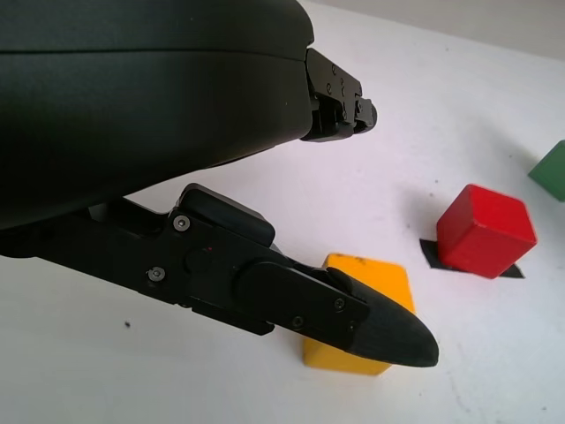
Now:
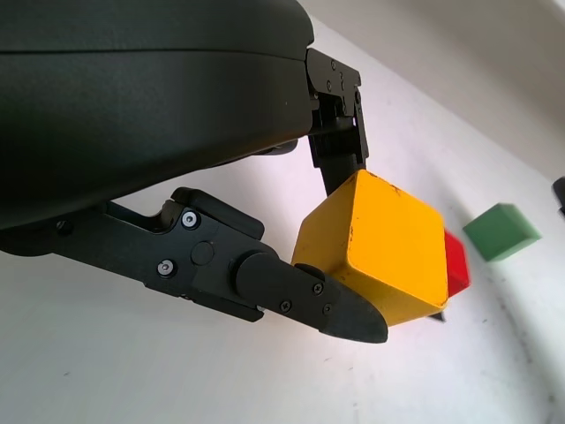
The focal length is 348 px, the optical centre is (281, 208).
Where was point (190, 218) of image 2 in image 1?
moved
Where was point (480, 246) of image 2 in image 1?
[551, 188]
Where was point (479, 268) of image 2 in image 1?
[554, 212]
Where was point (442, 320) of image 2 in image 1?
[520, 276]
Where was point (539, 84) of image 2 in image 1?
out of view
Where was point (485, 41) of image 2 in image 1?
out of view
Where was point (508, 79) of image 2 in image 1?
out of view
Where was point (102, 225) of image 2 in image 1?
on the gripper
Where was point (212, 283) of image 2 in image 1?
on the gripper
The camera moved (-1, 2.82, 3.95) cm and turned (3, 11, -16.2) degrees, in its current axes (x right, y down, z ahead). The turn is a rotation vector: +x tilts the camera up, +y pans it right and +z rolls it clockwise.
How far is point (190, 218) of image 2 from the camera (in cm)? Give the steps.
Match in image 1: it moved, so can't triangulate
Depth by eye ≈ 8.2 cm
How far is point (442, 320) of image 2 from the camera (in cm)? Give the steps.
Match in image 1: (520, 276)
Lens distortion: small
With the camera's turn undone = (520, 276) rotated by (-3, -11, 16.2) degrees = (408, 338)
Disparity in x = 408 - 442 = -34 px
Pixels from centre = 408 - 281 = 127 px
Depth = (focal length * move right - pixels from centre * move ahead) / disparity = (348 * (-1) - 127 * 3.95) / (-34) = (-348 - 501.65) / (-34) = -849.65 / (-34) = 25.0 cm
